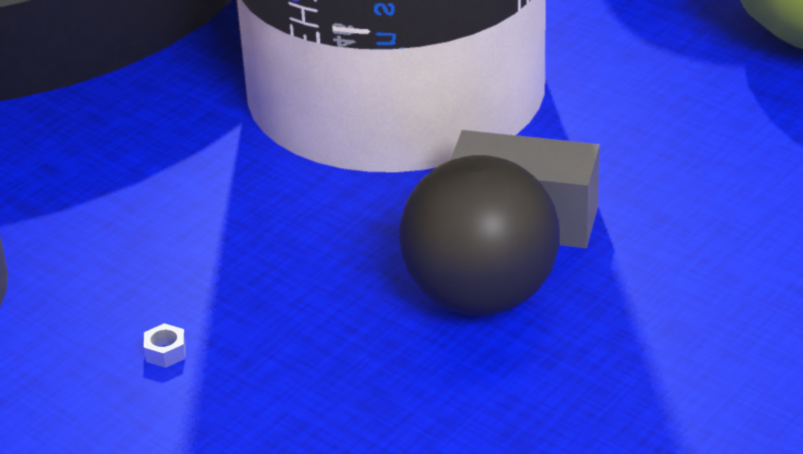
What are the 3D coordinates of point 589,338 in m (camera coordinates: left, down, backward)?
(-0.046, 0.027, -0.479)

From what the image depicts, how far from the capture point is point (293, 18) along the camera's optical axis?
51.8cm

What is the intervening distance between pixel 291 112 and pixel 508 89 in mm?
61

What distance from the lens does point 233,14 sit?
2.001 feet

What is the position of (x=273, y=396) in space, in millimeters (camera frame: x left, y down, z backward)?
(31, 41, -466)

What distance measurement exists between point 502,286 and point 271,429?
6.5 centimetres

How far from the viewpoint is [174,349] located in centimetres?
47.5

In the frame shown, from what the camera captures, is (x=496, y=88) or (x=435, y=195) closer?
(x=435, y=195)

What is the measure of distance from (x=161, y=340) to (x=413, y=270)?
65 millimetres

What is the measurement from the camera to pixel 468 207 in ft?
1.519

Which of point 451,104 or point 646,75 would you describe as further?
point 646,75

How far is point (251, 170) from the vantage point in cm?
54.2

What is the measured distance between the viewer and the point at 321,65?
1.714 ft

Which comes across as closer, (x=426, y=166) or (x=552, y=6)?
(x=426, y=166)

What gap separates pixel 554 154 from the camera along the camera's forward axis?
1.663 ft

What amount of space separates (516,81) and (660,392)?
116 millimetres

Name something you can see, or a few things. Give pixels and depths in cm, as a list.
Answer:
- nut (161,340): 48.2 cm

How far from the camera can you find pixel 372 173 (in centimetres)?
53.8
